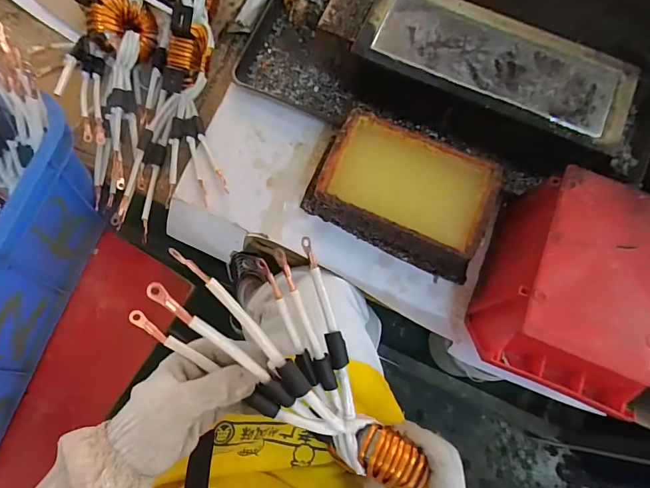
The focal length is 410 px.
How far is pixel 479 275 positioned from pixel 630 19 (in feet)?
1.61

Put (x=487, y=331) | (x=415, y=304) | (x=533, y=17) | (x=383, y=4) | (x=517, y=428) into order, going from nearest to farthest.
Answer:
(x=487, y=331)
(x=415, y=304)
(x=383, y=4)
(x=533, y=17)
(x=517, y=428)

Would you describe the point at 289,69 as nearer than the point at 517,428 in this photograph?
Yes

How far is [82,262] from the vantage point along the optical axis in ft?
1.79

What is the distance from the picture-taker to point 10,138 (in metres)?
0.44

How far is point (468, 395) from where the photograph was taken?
3.879 ft

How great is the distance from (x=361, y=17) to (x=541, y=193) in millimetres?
318

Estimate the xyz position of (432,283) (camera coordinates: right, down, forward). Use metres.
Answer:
(0.132, 0.053, 0.552)

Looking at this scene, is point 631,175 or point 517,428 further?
point 517,428

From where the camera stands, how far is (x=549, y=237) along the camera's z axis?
0.47m

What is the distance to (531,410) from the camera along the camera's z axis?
1.31 m

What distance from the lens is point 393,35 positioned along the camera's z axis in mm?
573

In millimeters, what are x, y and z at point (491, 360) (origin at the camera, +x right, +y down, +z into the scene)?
(166, 121, 445)

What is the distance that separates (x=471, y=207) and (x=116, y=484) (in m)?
0.47

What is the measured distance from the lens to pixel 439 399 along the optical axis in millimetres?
1291

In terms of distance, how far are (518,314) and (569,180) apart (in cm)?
16.2

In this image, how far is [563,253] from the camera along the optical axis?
463mm

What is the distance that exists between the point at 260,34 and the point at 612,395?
63.3cm

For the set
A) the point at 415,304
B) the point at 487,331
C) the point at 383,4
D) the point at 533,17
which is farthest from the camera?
the point at 533,17

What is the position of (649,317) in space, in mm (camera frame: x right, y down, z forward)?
(318, 77, 463)

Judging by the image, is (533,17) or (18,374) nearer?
(18,374)

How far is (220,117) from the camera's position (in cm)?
59.0

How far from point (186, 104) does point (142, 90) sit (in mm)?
80
